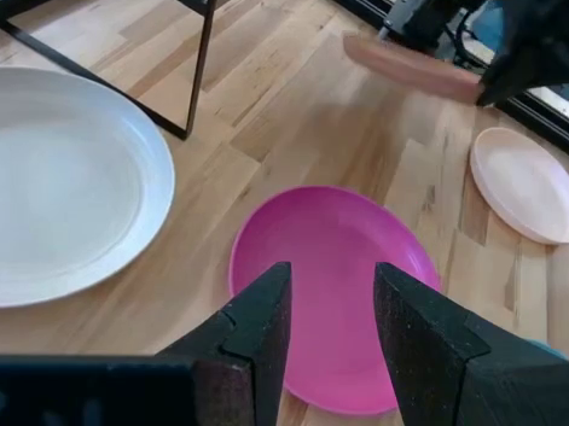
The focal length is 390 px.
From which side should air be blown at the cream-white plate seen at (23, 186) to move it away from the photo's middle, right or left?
right
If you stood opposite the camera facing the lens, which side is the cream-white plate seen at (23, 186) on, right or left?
right
